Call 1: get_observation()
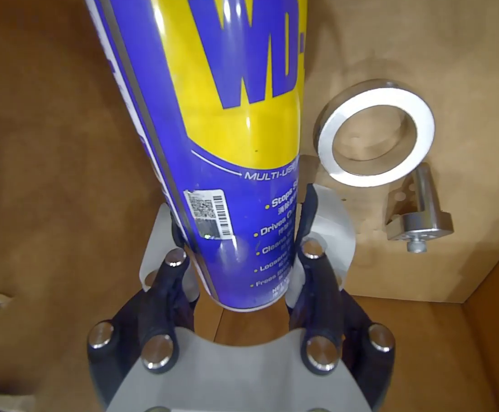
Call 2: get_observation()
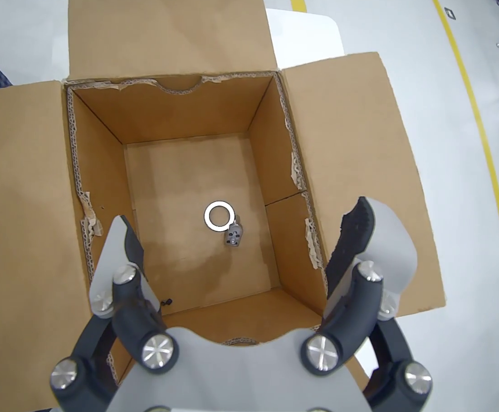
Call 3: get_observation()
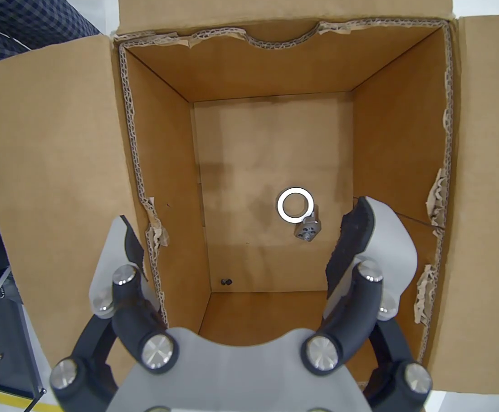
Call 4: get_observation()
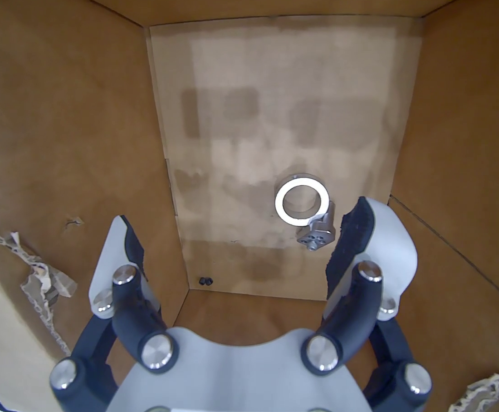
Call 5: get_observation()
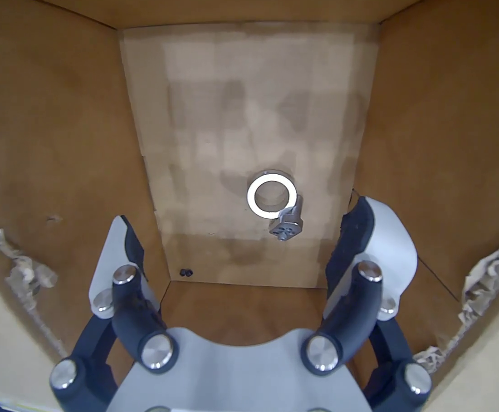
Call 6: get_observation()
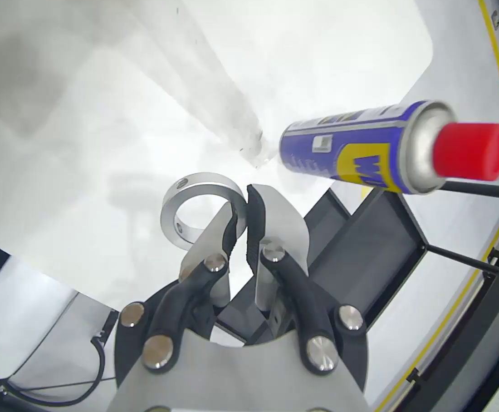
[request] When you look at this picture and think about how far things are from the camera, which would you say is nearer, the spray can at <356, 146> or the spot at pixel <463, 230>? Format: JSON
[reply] {"estimate": "spray can at <356, 146>"}
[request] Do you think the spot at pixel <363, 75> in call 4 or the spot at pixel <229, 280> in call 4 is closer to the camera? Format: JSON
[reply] {"estimate": "spot at pixel <363, 75> in call 4"}
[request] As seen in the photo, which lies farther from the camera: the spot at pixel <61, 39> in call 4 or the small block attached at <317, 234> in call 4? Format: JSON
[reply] {"estimate": "small block attached at <317, 234> in call 4"}
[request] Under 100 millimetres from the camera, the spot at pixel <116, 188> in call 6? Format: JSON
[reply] {"estimate": false}
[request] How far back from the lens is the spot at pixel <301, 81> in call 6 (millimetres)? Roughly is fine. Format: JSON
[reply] {"estimate_mm": 254}
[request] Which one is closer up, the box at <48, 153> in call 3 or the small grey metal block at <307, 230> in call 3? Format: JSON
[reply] {"estimate": "box"}
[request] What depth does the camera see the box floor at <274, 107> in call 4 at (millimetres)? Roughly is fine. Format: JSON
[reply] {"estimate_mm": 183}
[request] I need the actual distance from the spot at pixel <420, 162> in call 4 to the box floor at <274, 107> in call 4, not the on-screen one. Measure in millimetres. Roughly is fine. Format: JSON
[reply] {"estimate_mm": 123}
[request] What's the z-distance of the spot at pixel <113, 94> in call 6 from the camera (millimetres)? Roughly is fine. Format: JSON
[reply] {"estimate_mm": 194}
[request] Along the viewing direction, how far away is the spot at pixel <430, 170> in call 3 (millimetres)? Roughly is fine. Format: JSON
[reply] {"estimate_mm": 163}
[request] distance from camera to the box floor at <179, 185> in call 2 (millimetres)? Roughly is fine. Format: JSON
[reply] {"estimate_mm": 368}
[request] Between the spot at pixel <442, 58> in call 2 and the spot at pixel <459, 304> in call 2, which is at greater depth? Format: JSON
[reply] {"estimate": "spot at pixel <442, 58> in call 2"}
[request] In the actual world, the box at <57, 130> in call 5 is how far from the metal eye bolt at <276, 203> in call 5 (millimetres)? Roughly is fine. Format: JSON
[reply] {"estimate_mm": 189}
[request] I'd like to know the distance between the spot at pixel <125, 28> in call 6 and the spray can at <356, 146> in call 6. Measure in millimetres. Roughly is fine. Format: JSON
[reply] {"estimate_mm": 228}
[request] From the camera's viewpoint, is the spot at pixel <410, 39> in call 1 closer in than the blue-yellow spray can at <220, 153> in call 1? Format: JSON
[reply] {"estimate": false}
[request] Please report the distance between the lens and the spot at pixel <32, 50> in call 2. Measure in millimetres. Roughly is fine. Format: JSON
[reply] {"estimate_mm": 824}
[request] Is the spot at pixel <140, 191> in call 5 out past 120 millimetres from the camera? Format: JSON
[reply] {"estimate": true}
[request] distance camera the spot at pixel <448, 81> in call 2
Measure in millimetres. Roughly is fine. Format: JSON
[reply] {"estimate_mm": 1482}
